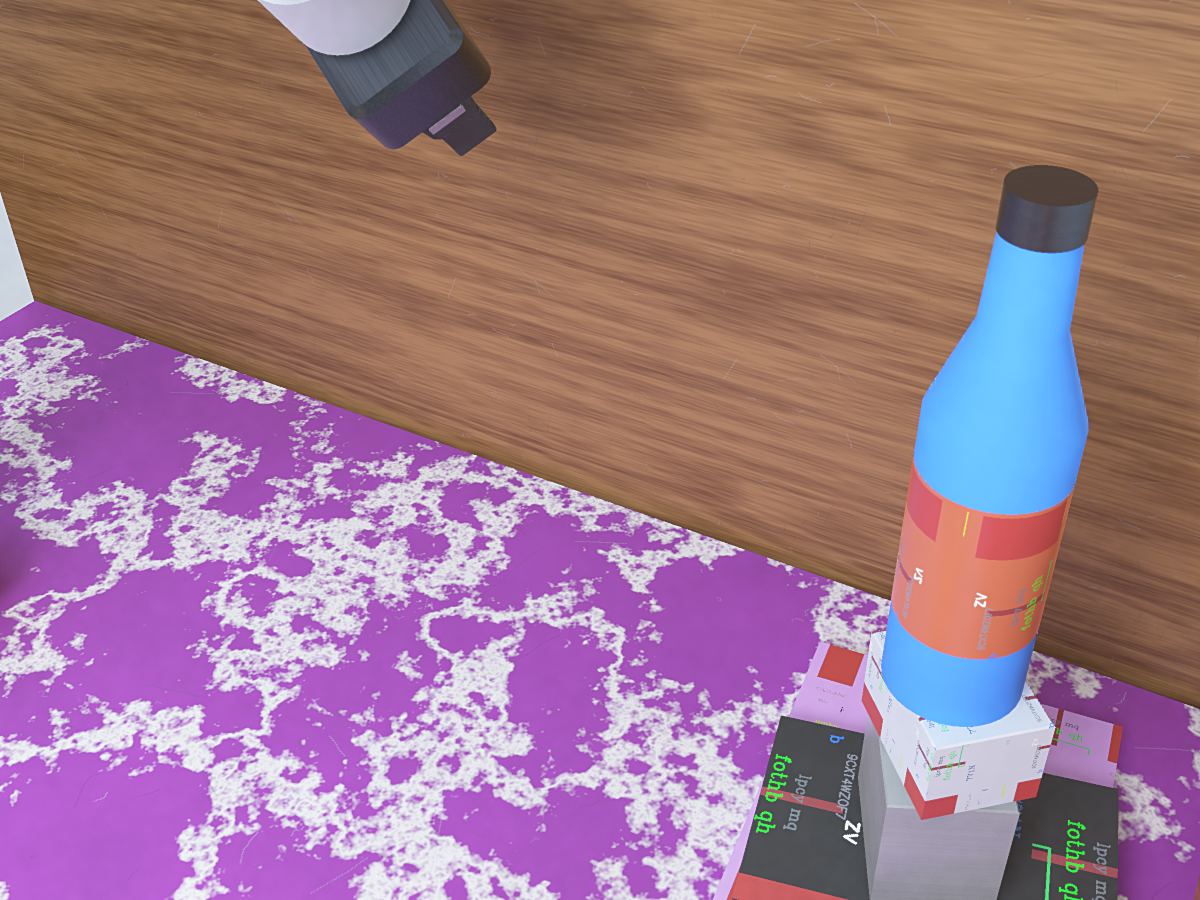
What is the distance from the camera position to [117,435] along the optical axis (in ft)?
3.170

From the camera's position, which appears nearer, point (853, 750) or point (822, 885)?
point (822, 885)

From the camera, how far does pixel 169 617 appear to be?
819 millimetres

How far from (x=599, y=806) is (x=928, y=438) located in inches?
11.90

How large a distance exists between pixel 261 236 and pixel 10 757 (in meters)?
0.384

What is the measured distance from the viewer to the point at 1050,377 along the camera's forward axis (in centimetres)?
47.1

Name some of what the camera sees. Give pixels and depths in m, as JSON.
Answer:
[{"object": "bottle", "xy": [994, 467], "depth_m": 0.483}]

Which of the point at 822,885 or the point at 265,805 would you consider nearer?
the point at 822,885

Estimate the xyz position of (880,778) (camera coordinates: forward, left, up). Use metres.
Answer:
(0.612, -0.126, -0.147)

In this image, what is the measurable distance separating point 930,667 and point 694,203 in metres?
0.307

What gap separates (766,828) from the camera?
26.26 inches

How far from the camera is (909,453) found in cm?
76.3

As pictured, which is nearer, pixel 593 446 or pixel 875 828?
pixel 875 828

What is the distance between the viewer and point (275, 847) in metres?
0.687

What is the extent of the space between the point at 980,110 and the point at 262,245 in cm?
51.6

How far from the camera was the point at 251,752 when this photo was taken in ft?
2.413

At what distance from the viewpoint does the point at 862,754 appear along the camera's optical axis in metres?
0.675

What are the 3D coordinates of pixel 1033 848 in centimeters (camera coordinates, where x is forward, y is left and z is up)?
(65.5, -20.9, -19.2)
